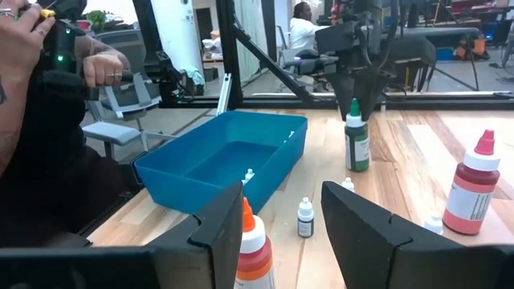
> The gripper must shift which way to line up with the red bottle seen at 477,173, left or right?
right
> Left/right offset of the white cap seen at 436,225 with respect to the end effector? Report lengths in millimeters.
173 to the right
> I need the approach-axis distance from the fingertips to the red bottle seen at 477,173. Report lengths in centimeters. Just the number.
14.0
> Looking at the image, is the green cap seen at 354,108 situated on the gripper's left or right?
right
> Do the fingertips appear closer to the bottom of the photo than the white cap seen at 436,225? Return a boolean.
false
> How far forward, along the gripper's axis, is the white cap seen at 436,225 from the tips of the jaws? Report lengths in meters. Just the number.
0.123
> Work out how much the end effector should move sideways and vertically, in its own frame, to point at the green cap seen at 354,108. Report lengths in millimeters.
133 to the right and 28 down
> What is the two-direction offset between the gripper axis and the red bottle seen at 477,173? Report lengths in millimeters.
213 to the right and 63 down
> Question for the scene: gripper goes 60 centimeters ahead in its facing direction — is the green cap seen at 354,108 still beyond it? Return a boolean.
false
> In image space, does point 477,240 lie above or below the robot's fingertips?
below
